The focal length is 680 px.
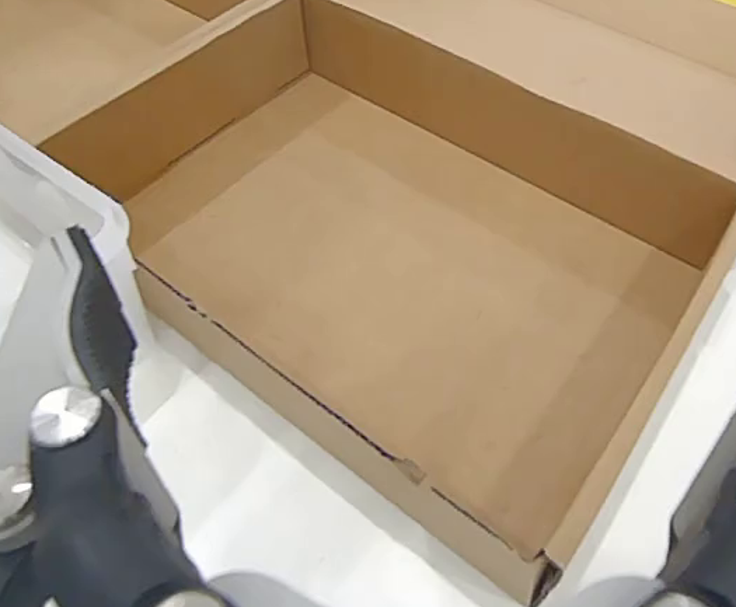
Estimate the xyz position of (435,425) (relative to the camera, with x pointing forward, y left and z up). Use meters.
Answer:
(0.329, -0.030, -0.057)

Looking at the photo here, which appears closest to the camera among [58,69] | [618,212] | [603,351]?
[603,351]

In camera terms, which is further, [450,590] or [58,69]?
[58,69]

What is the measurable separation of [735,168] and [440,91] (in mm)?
184

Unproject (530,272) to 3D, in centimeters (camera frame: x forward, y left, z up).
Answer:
(37.5, -8.8, 1.6)

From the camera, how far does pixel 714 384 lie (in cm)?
33.1

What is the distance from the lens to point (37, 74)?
50.0 centimetres

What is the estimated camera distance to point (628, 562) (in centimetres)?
29.1

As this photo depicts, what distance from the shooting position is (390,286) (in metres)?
0.376

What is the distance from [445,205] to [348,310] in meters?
0.092

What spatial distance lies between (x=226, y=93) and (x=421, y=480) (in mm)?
286

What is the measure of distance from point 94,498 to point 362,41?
0.398 m

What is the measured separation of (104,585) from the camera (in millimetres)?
76

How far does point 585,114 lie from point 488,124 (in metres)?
0.070

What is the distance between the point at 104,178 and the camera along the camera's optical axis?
407 millimetres

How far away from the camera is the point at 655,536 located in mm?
296

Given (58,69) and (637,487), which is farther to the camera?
(58,69)

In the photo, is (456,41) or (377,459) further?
(456,41)

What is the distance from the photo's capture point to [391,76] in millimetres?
433

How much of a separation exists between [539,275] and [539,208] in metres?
0.050

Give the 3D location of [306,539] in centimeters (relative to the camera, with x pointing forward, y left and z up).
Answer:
(31.2, 2.7, -9.9)

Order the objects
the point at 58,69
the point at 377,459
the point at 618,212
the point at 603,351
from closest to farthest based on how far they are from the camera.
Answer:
the point at 377,459 → the point at 603,351 → the point at 618,212 → the point at 58,69

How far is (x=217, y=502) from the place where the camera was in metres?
0.324
